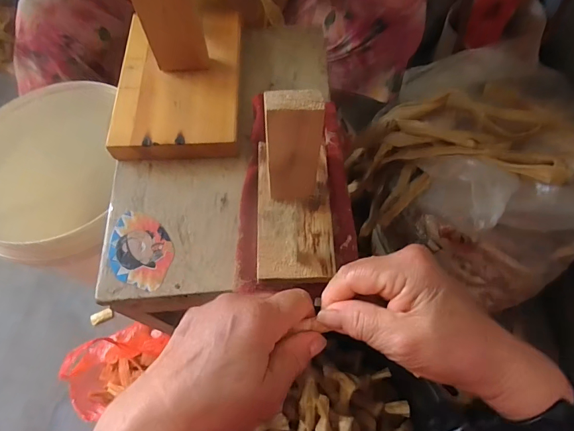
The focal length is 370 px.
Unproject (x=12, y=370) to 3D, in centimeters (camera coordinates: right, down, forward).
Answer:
(-50.9, 28.7, 68.3)

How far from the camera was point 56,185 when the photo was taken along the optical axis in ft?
2.16

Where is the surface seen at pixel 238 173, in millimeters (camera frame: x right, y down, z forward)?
(-51, -44, 389)

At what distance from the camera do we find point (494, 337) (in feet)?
0.68

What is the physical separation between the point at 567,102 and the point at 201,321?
72.8 centimetres

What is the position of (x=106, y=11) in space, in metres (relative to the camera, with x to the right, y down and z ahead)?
(-0.284, -0.321, 0.580)

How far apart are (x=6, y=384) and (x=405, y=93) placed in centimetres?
92.4

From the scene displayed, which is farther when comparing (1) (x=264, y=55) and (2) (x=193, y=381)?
(1) (x=264, y=55)

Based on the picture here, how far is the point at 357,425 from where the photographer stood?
0.43m

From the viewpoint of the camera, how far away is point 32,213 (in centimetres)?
63.3

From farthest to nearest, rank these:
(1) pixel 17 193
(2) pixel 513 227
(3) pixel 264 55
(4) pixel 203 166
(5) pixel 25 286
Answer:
(5) pixel 25 286 → (1) pixel 17 193 → (2) pixel 513 227 → (3) pixel 264 55 → (4) pixel 203 166

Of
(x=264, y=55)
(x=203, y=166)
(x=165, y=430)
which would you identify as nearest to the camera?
(x=165, y=430)

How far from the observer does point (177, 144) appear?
379 mm

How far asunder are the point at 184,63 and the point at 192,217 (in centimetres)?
17.0

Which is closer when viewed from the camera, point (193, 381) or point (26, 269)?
point (193, 381)

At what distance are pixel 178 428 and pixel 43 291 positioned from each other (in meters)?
0.71

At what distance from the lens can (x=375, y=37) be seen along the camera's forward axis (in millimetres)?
525

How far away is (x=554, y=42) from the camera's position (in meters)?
0.67

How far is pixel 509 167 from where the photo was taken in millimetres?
521

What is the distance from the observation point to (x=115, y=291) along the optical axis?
1.101 ft

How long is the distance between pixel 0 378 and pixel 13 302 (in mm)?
142

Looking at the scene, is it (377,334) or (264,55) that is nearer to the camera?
(377,334)

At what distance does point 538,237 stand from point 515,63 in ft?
1.06
